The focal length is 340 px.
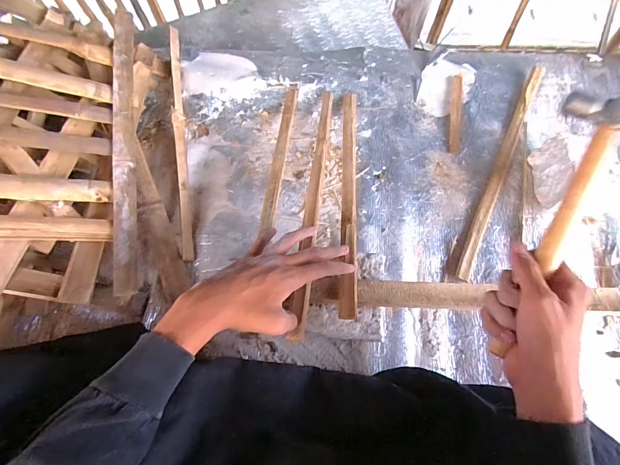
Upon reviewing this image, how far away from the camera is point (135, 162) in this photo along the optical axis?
1.847 ft

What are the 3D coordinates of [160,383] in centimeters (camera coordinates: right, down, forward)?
(-14.2, 14.3, 32.7)

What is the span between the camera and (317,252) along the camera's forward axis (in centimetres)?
44.9

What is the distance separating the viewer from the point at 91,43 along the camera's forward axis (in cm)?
60.4

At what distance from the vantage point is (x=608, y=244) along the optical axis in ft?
1.878

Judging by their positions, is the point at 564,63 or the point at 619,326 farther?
the point at 564,63

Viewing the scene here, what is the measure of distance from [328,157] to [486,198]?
0.290 metres

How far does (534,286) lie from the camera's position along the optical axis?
12.29 inches

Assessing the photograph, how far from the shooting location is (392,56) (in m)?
0.756

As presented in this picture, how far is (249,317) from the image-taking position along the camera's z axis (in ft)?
1.214

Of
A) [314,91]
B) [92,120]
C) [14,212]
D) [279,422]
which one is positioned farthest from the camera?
[314,91]

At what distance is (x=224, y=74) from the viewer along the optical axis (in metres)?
0.702

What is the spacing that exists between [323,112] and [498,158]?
337 mm

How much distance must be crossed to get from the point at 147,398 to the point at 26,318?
34.9 cm

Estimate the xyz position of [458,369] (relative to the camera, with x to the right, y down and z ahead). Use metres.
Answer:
(0.217, 0.201, 0.504)

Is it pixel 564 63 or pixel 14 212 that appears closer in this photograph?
pixel 14 212

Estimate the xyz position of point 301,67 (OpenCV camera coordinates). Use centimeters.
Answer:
(-1.9, -35.4, 73.8)

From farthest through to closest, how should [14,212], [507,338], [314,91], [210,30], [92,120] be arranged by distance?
[210,30] → [314,91] → [92,120] → [14,212] → [507,338]

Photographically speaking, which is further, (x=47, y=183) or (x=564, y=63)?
(x=564, y=63)

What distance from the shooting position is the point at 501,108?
67.2cm

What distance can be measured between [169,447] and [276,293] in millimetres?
190

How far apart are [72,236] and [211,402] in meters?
0.311
